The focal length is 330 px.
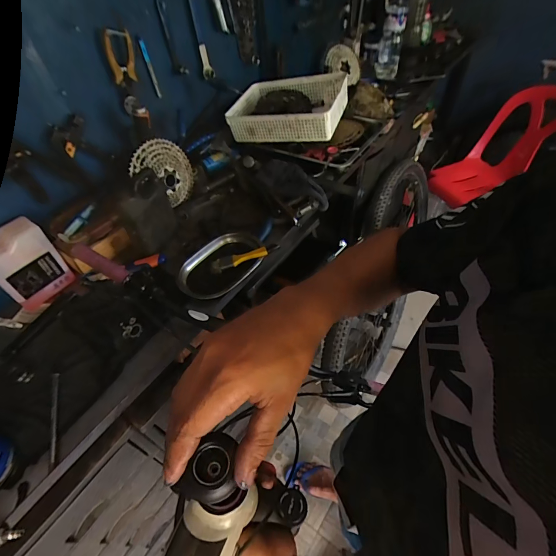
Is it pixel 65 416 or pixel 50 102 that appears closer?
pixel 65 416

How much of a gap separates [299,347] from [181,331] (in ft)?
1.48

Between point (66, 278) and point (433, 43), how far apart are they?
1.88 meters

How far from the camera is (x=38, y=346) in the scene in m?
0.68

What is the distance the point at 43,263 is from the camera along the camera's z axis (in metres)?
0.71

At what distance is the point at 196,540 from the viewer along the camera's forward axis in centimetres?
28.6

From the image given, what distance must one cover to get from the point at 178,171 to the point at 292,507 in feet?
2.63

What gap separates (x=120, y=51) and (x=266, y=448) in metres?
0.85

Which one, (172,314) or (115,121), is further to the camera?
(115,121)

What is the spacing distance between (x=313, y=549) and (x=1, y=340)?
111.9 centimetres

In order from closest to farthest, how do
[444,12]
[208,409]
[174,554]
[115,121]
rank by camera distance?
[208,409] → [174,554] → [115,121] → [444,12]

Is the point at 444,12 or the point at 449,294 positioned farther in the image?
the point at 444,12

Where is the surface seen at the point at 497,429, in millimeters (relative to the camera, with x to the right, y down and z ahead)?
(125, 86, 189)

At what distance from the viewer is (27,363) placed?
0.65 meters

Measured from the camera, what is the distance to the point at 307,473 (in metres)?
1.21

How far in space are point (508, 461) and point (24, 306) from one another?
874 millimetres

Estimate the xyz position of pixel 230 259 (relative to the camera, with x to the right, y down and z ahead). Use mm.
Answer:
(-112, -44, 784)

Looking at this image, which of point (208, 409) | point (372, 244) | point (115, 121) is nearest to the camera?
point (208, 409)

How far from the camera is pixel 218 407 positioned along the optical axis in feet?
0.72

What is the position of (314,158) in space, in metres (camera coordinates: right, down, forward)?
(0.104, -0.336, 0.939)

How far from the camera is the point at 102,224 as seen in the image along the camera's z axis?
730 mm

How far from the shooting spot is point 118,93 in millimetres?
765

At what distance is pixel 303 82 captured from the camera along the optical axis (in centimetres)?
103.8
